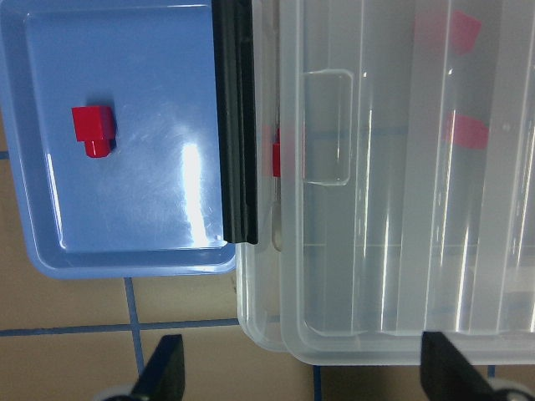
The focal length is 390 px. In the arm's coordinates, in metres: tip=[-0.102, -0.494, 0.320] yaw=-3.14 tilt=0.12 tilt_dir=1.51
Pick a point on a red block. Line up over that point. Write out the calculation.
Red block: pixel (94, 120)
Going straight down, the gripper lands at: (281, 190)
Offset right in the image ≈ -0.209 m
Offset up in the image ≈ 0.086 m
Image right, in the arm's axes = (cos(yaw), sin(yaw)) = (cos(-3.14), sin(-3.14)) = (-1.000, -0.002)
Image up, in the arm's axes = (-sin(yaw), cos(yaw)) = (0.002, -1.000)
Move = offset right · image right + offset up · image up = -0.209 · (-1.000, -0.002) + 0.086 · (0.002, -1.000) = (0.209, -0.086) m
New position = tip + move = (-0.102, -0.494) + (0.209, -0.086) = (0.107, -0.580) m
Distance to move = √(0.209² + (-0.086)²) = 0.226 m
Lined up to begin with (within 0.02 m)? 0.226 ≥ 0.02, so no
